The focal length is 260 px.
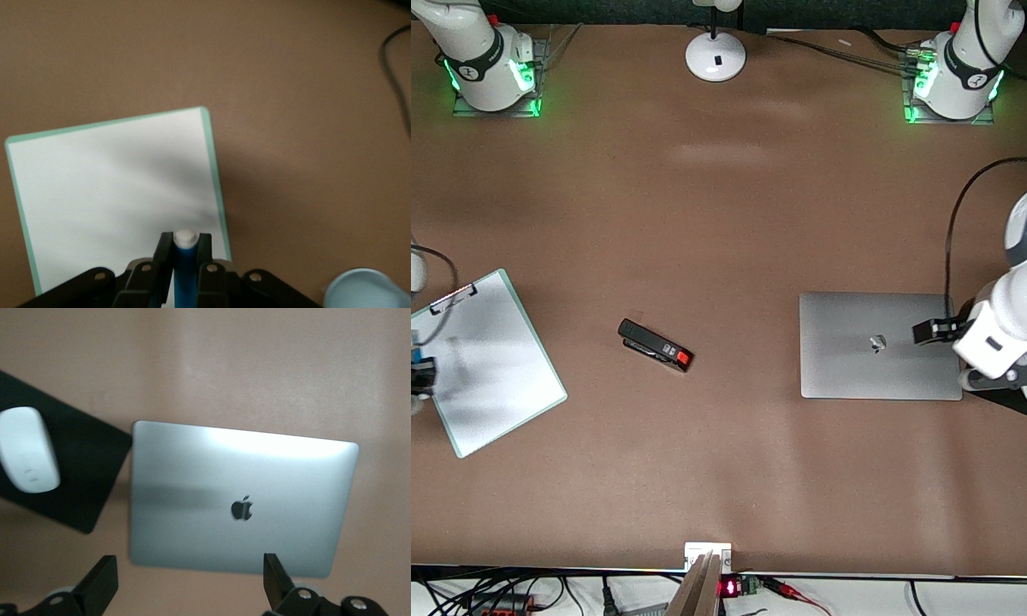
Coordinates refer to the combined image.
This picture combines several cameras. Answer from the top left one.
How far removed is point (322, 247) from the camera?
11.39 inches

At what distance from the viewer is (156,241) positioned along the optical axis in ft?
0.939

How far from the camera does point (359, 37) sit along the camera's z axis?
27.9 cm

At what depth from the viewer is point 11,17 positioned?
275mm

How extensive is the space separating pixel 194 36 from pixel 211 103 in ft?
0.240

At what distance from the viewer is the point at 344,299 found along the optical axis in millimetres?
273

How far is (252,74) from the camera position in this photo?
11.02 inches

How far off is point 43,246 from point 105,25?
0.252m

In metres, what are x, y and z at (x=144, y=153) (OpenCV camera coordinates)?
(-0.067, -0.001, 0.282)

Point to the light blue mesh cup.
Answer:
[367,293]

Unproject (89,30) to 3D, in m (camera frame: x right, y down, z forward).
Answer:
(-0.124, -0.133, 0.276)

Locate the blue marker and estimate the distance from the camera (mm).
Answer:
(183, 275), 144 mm

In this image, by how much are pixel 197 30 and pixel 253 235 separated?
23.2cm

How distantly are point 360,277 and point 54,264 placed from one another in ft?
1.101

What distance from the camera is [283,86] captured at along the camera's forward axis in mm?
281

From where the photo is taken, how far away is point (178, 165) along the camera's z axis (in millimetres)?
282
